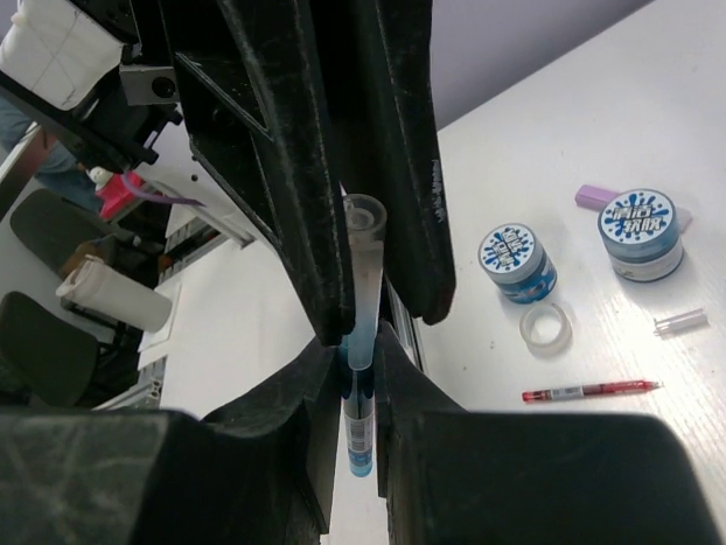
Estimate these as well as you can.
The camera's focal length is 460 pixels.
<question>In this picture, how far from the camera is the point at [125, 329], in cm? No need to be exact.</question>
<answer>277cm</answer>
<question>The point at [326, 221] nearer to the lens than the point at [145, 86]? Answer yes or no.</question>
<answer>Yes</answer>
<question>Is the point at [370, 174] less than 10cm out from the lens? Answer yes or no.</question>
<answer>Yes</answer>
